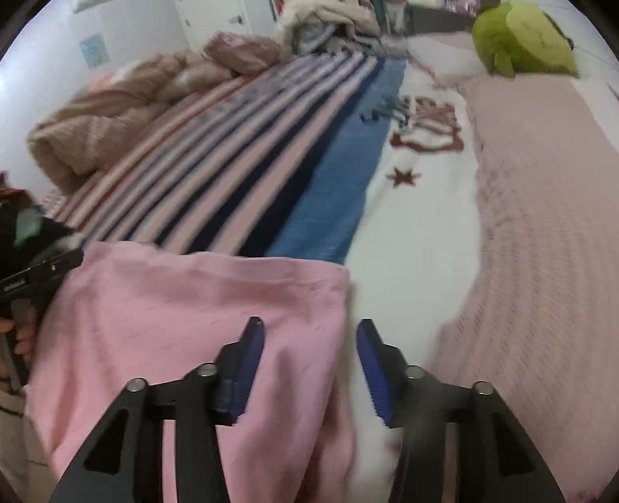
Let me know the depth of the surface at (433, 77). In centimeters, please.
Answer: Somewhere near 46.8 cm.
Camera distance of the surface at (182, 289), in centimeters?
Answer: Depth: 18.3 cm.
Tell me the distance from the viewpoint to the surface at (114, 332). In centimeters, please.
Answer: It's 17.1 cm away.
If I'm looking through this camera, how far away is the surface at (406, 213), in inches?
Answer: Roughly 8.3 in.
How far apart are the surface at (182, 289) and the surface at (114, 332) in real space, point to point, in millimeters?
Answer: It's about 92 mm.
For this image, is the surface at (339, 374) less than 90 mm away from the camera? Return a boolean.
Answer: false
